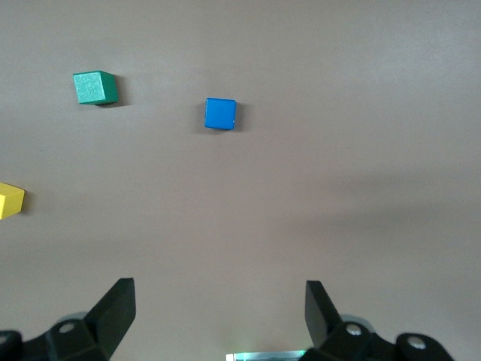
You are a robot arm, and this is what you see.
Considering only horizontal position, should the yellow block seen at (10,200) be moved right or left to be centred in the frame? Right.
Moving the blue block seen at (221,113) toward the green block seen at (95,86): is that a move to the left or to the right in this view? Left.
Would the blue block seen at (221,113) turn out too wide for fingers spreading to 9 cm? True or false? False.
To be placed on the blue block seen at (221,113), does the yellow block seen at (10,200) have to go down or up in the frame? Up.
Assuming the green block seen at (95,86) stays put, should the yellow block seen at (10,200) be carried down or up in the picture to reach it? Up.
